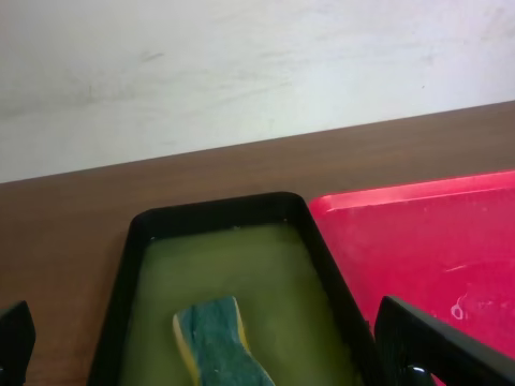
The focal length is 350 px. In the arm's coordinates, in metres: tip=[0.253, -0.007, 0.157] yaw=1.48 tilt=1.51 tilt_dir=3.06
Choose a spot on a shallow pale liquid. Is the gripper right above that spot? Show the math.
Shallow pale liquid: at (247, 263)
Going straight down, the gripper lands: below the picture
Offset right in the picture ≈ 0.018 m
Offset up in the picture ≈ 0.207 m
Picture right, in the arm's axes = (cos(yaw), sin(yaw)) = (cos(1.48), sin(1.48)) = (0.091, 0.996)
Picture up, in the arm's axes = (-sin(yaw), cos(yaw)) = (-0.996, 0.091)
Move = offset right · picture right + offset up · picture up = 0.018 · (0.091, 0.996) + 0.207 · (-0.996, 0.091) = (-0.205, 0.037) m
Goal = tip + move = (0.253, -0.007) + (-0.205, 0.037) = (0.048, 0.030) m
Distance to move = √((-0.205)² + 0.037²) = 0.208 m
Lined up (within 0.02 m)? 0.208 ≥ 0.02, so no
